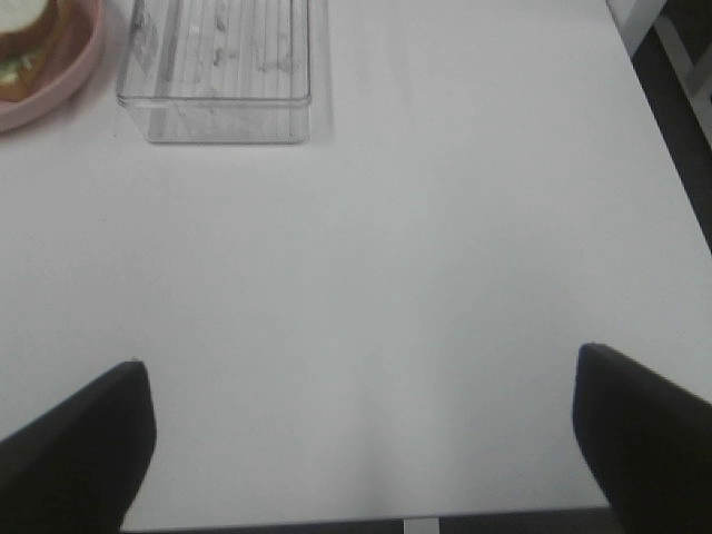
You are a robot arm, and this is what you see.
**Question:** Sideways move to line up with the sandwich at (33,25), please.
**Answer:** left: 23.9 centimetres

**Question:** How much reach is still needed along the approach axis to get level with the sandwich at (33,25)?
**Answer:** approximately 36.6 centimetres

